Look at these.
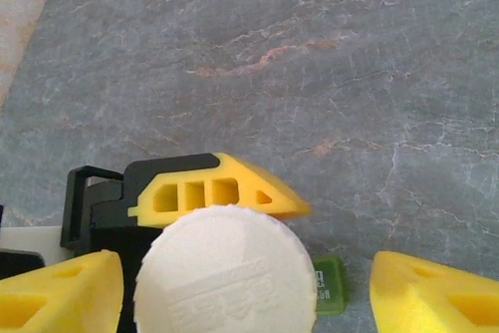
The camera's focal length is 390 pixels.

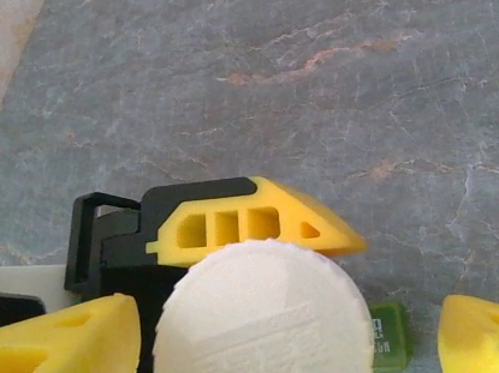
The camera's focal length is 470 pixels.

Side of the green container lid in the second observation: right.
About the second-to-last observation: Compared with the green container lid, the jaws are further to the left in the image.
